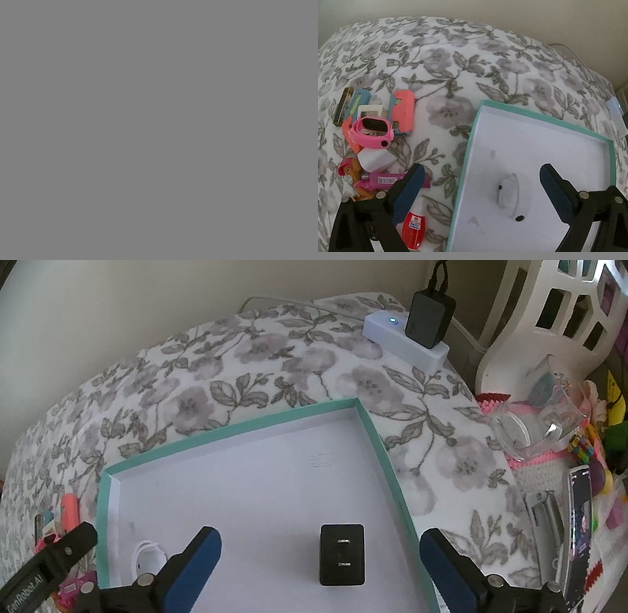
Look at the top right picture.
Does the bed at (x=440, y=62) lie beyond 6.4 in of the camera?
Yes.
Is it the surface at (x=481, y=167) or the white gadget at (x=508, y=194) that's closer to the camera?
The white gadget at (x=508, y=194).
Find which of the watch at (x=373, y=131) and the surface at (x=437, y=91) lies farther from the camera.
The surface at (x=437, y=91).
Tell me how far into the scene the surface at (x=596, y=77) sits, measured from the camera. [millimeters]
315 mm.
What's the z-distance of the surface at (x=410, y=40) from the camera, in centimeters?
28.1 cm.
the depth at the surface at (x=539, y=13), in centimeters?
27.8 cm.
